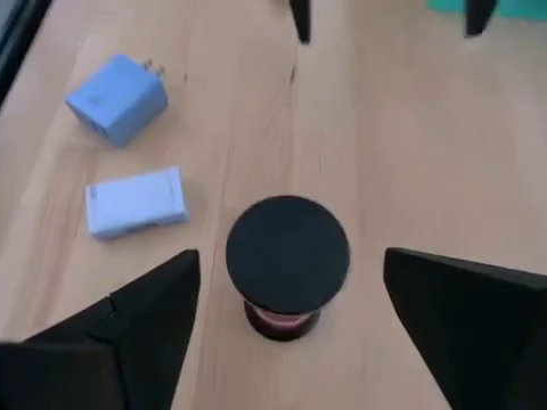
Compared with the spot at (x=259, y=55), is the spot at (x=498, y=169) farther from the camera? Reply YES or NO.
=> NO.
Give me the depth of the spot at (x=43, y=199). Answer in cm. Round it.
=> 25 centimetres.
Camera distance of the spot at (x=137, y=314) in cm? Round it.
=> 7 centimetres.
the depth at the spot at (x=98, y=284) in cm? Round it.
=> 23 centimetres.
What distance separates the spot at (x=468, y=207) from the camera in cm? Round it.
=> 26 centimetres.
